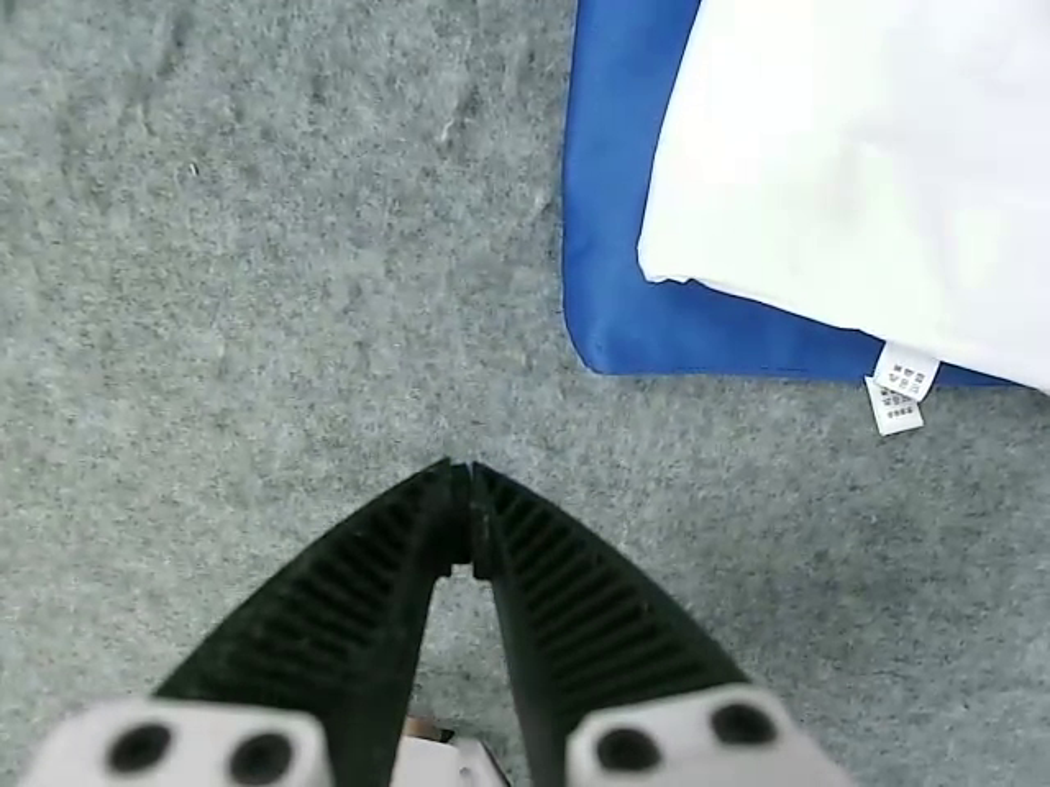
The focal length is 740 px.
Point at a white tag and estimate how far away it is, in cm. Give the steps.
Location: (906, 369)
Endpoints: (877, 360), (932, 382)
Apparent span = sqrt((932 - 877)^2 + (382 - 360)^2) = 59 px
Physical span: about 1.5 cm
Distance from the camera = focal length * physical span / apparent span = 740 * 1.5 / 59 = 18.8 cm
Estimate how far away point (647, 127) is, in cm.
20.0
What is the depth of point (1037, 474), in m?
0.26
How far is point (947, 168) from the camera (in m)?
0.19
